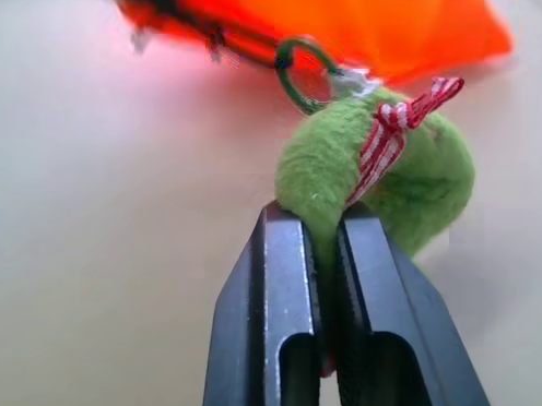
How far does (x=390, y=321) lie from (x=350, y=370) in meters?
0.011

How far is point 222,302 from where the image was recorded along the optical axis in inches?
2.62

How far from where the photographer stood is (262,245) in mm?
72

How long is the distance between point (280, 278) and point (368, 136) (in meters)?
0.038

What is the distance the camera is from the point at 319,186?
79mm

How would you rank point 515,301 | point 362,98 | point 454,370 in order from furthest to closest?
point 515,301, point 362,98, point 454,370

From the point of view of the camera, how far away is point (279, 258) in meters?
0.069

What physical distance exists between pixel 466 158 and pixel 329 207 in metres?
0.052

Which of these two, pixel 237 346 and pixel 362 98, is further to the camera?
pixel 362 98

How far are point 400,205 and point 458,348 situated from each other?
0.175 feet

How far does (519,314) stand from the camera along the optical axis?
0.150 m

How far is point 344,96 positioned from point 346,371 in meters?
0.059

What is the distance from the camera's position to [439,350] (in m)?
0.061

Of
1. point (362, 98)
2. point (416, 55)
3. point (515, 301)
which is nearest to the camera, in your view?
point (362, 98)

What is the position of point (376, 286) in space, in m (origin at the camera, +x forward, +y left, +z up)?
(0.066, -0.016, -0.013)

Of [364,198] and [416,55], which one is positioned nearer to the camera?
[364,198]

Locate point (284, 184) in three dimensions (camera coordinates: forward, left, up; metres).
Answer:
(0.083, -0.003, 0.003)

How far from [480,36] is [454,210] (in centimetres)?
15.4

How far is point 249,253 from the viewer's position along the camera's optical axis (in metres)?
0.075

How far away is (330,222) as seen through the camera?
7.7 cm

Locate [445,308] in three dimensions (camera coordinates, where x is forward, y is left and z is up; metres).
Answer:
(0.066, -0.027, -0.016)

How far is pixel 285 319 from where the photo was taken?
61mm

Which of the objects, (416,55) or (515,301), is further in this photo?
(416,55)
